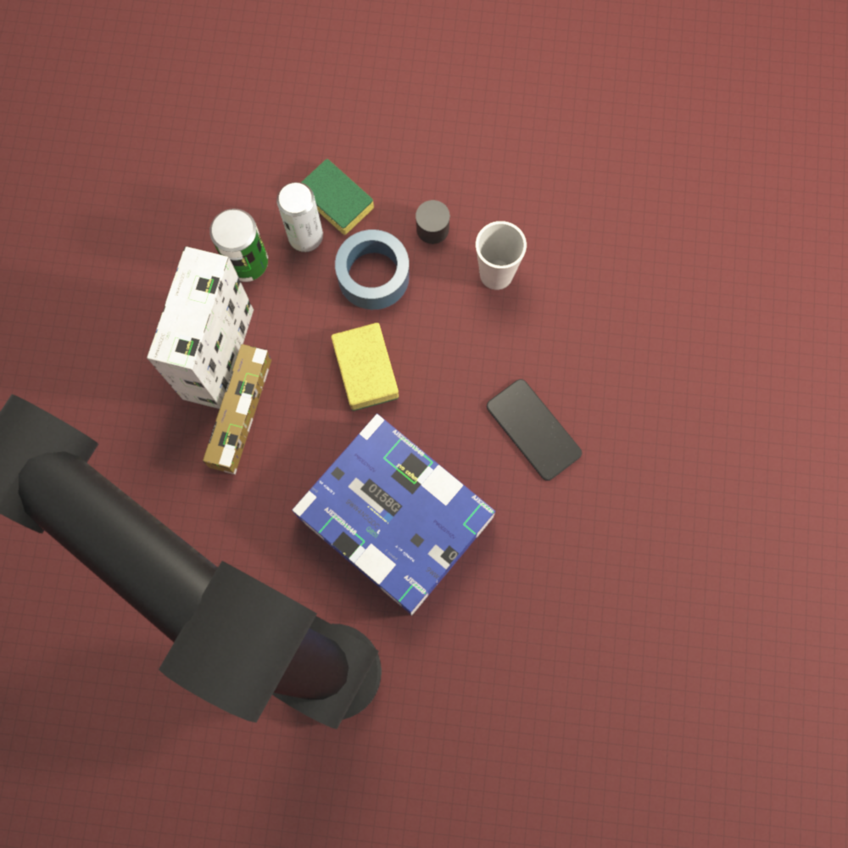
The distance from the camera to the sponge at [337, 197] comes out to 161 centimeters.
Going straight from the sponge at [337, 197] to the box at [393, 513] covers 50 centimeters.
In this image, the depth of the can at [239, 243] is roughly 150 centimeters.
Relative to the camera, the spot at [201, 376] sits at a depth of 142 centimeters.
The actual distance between the spot at [201, 376] and the phone at [534, 429] is close to 48 centimeters.
Going straight from the spot at [304, 610] to the can at [239, 243] covers 73 centimeters.
The distance from the camera to the spot at [543, 782] comes out to 144 centimeters.
